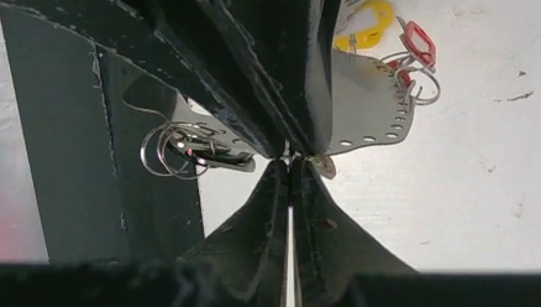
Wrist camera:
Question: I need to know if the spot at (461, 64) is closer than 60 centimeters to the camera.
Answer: yes

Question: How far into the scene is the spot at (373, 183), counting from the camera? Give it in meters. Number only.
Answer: 0.39

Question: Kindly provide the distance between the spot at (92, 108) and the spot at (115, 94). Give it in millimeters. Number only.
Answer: 21

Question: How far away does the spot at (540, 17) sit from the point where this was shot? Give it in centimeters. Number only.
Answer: 33

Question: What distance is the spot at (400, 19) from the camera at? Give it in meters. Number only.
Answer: 0.35

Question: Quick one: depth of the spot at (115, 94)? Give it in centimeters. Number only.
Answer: 39

